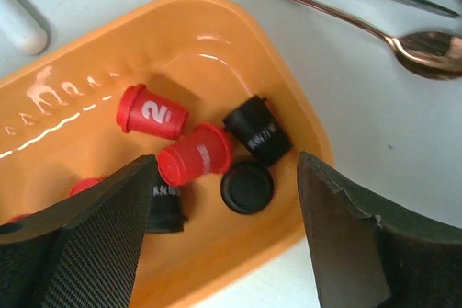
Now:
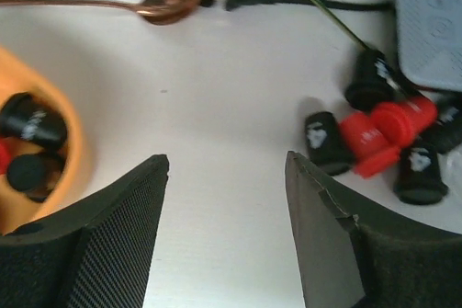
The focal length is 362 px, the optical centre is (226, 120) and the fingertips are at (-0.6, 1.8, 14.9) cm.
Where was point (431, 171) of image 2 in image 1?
out of view
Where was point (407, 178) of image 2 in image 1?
out of view
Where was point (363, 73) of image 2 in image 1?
out of view
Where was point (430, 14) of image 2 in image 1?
out of view
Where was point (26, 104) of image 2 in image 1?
[258, 109]
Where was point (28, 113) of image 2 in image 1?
[258, 120]
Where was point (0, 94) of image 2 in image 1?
[238, 88]
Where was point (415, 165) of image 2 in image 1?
out of view
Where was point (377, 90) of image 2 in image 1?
out of view
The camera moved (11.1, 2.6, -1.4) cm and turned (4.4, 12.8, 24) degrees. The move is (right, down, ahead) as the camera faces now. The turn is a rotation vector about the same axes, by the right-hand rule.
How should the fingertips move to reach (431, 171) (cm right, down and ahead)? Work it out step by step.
Match in image 1: out of view, so can't triangulate
Estimated depth: about 25.2 cm
Right of the camera = (x - centre x) * depth / focal length = (431 - 226) * 25.2 / 362 = 14.3 cm
Down from the camera = (y - centre y) * depth / focal length = (171 - 120) * 25.2 / 362 = 3.6 cm
Offset = (right, down, depth) - fingertips = (14.3, 3.6, 25.2) - (-0.6, 1.8, 14.9) = (14.9, 1.8, 10.3) cm
Between the fingers? no
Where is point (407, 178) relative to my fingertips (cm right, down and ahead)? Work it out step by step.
Match in image 1: out of view, so can't triangulate
Estimated depth: about 25.6 cm
Right of the camera = (x - centre x) * depth / focal length = (407 - 226) * 25.6 / 362 = 12.8 cm
Down from the camera = (y - centre y) * depth / focal length = (178 - 120) * 25.6 / 362 = 4.1 cm
Offset = (right, down, depth) - fingertips = (12.8, 4.1, 25.6) - (-0.6, 1.8, 14.9) = (13.4, 2.3, 10.7) cm
Between the fingers? no
